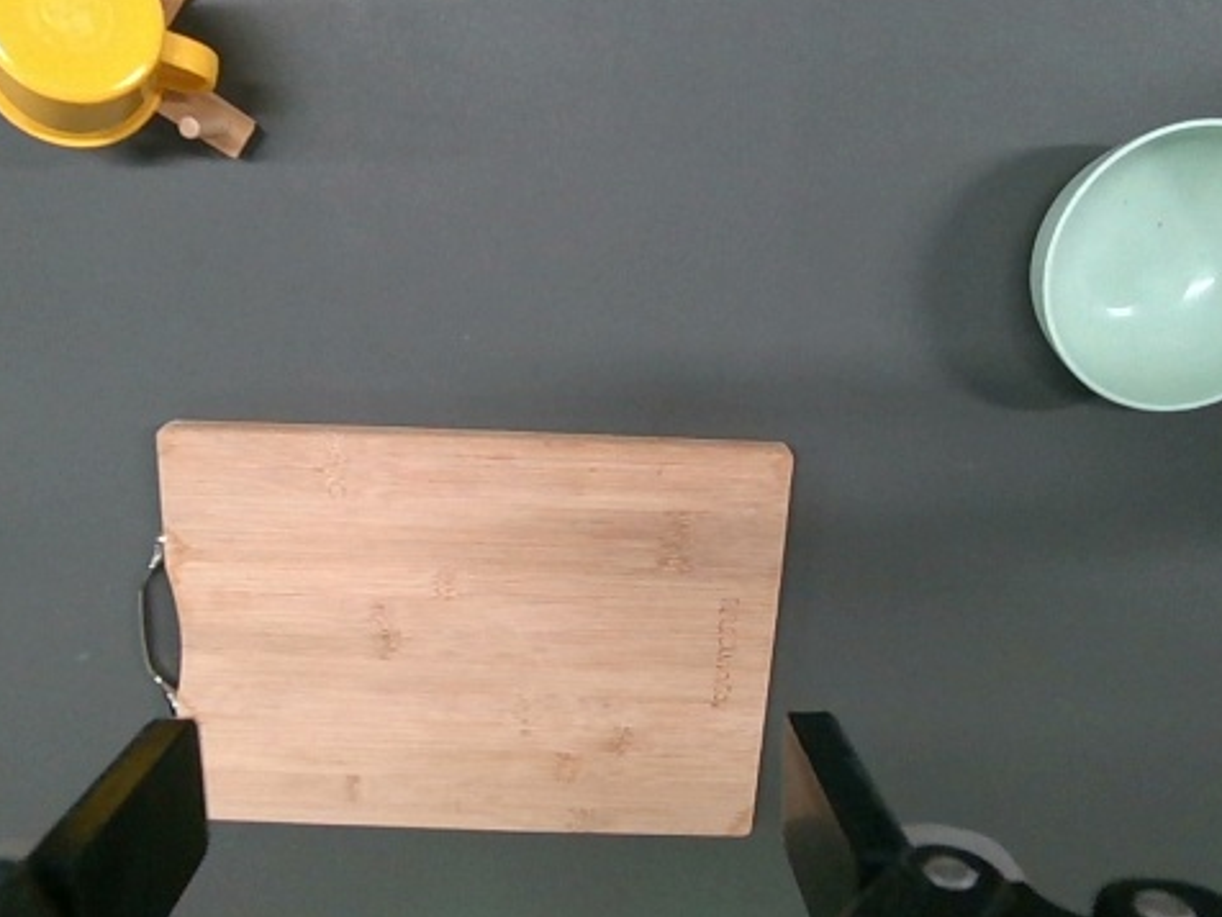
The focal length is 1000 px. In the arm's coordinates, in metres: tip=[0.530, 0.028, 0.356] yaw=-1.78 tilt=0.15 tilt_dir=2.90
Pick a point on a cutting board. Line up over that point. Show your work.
Cutting board: pixel (476, 625)
Spot straight below the gripper: (542, 357)
Gap right in the picture ~ -0.039 m
Gap up in the picture ~ -0.147 m
Picture right, in the arm's axes = (cos(yaw), sin(yaw)) = (cos(-1.78), sin(-1.78)) = (-0.208, -0.978)
Picture up, in the arm's axes = (-sin(yaw), cos(yaw)) = (0.978, -0.208)
Move = gap right * picture right + gap up * picture up = -0.039 * (-0.208, -0.978) + (-0.147) * (0.978, -0.208) = (-0.136, 0.069) m
New position = tip + move = (0.530, 0.028) + (-0.136, 0.069) = (0.394, 0.097) m
Distance to move = sqrt((-0.136)**2 + 0.069**2) = 0.153 m
Lined up already (within 0.02 m)? 0.153 >= 0.02, so no
